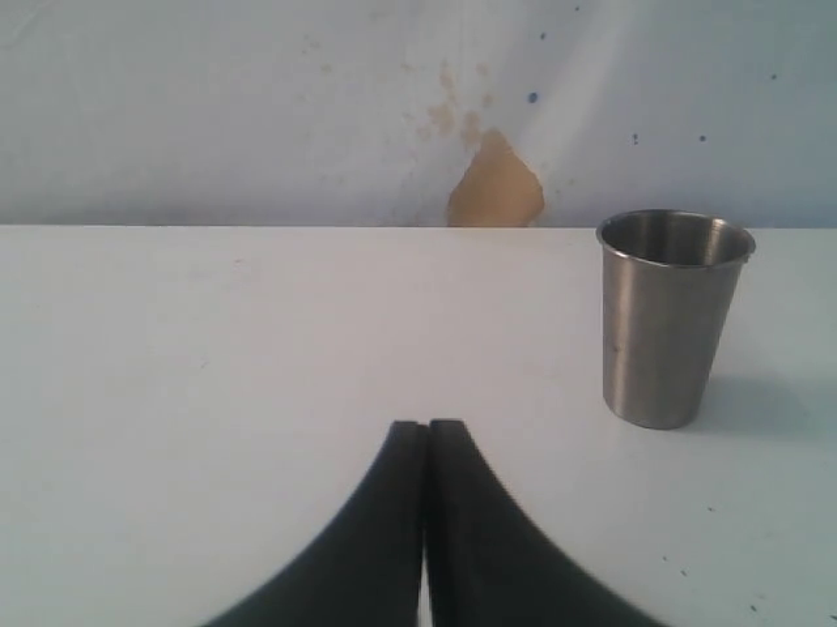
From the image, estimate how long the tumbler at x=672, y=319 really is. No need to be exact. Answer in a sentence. Measured along its longest side, the tumbler at x=672, y=319 is about 14 cm.
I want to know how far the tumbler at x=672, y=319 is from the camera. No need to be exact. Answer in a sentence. The tumbler at x=672, y=319 sits 37 cm from the camera.
